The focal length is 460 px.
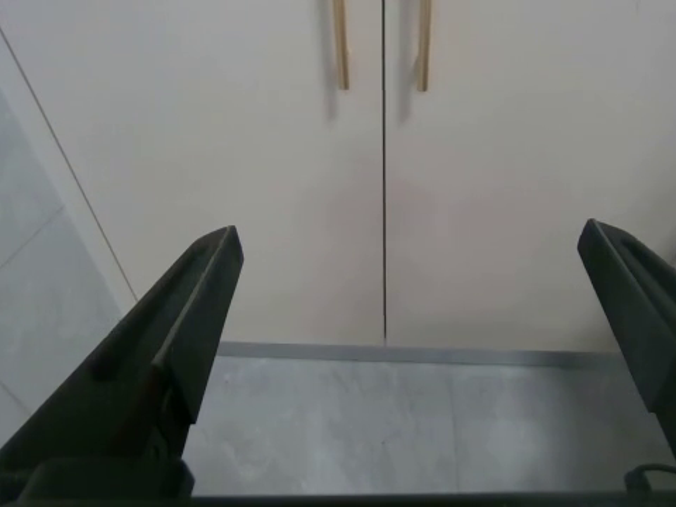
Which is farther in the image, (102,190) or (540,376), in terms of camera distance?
(540,376)

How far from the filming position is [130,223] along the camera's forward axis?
681 mm

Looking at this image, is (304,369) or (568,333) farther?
(304,369)

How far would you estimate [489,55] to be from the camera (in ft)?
1.526

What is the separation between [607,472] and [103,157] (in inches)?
34.95

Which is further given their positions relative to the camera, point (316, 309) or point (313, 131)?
point (316, 309)

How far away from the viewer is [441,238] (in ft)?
2.077

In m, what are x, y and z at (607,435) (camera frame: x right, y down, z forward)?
(0.467, 0.317, 0.738)

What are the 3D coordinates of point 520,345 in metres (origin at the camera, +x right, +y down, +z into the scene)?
(0.318, 0.161, 0.764)

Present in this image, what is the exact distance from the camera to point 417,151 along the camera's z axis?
0.549m

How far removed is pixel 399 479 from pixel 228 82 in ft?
2.090

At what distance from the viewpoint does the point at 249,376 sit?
3.011 ft

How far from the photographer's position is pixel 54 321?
25.99 inches

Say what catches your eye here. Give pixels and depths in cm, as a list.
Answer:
- cabinet doors (383, 168): 57.3 cm

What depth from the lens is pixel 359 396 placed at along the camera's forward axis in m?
0.862

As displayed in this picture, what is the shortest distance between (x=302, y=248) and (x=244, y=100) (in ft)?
0.742

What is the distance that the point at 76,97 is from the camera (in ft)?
1.844

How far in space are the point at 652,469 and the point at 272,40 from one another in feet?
2.737
